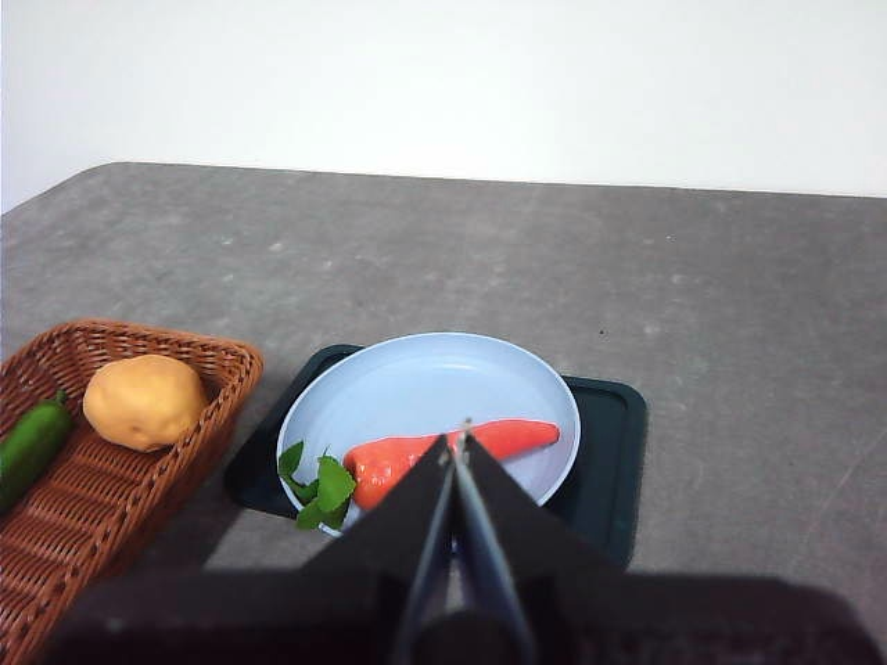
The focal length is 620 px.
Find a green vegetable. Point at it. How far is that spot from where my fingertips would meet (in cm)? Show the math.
Where the fingertips would meet: at (459, 480), depth ≈ 12.3 cm
Green vegetable: at (28, 444), depth ≈ 41.3 cm
Forward = object depth − fingertip depth = 41.3 − 12.3 = 29.0 cm
Right of the fingertips ≈ -28.2 cm
Down from the fingertips ≈ 4.5 cm
Straight-line distance = √(forward² + right² + down²) = √(29.0² + (-28.2)² + 4.5²) = 40.7 cm
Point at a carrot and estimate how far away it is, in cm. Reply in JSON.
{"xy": [394, 457], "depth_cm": 37.4}
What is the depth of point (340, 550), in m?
0.08
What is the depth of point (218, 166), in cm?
91.1
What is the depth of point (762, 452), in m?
0.41
